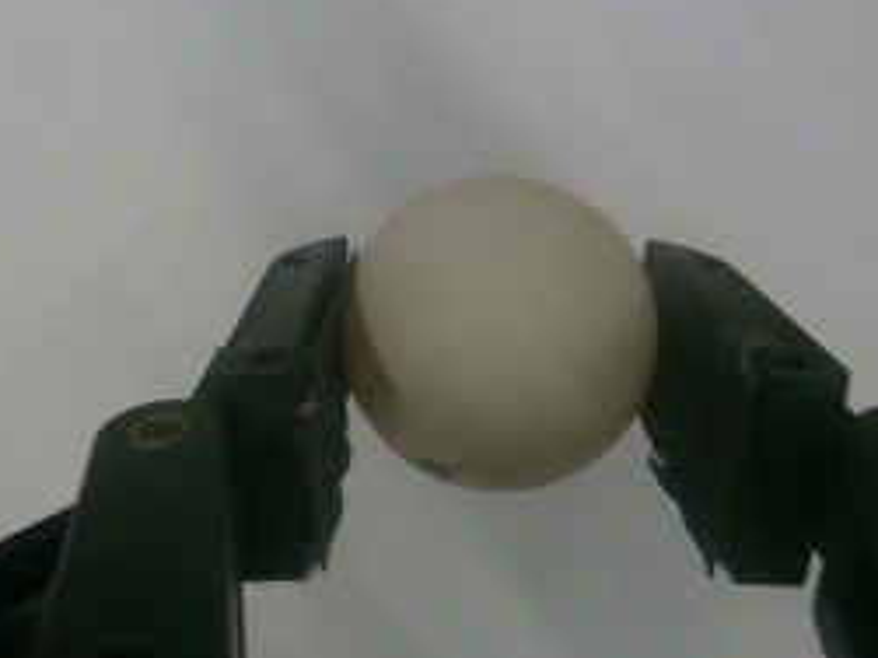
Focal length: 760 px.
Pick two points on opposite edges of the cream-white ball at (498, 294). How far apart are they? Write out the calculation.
True size ≈ 4.0 cm
Endpoints: (498, 176), (498, 491)
Size in the image = 491 − 176 = 315 px
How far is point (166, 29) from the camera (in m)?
0.245
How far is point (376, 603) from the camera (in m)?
0.218
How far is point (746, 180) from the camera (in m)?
0.267
